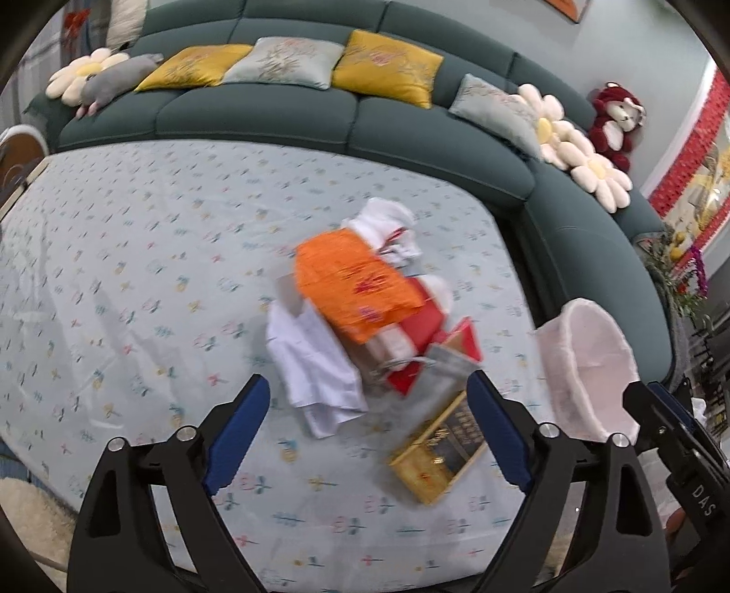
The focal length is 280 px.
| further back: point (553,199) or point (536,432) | point (553,199) |
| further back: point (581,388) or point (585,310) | point (585,310) |
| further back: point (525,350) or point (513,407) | point (525,350) |
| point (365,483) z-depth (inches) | 7.3 |
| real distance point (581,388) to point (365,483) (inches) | 10.5 |
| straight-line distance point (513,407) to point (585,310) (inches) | 16.6 |
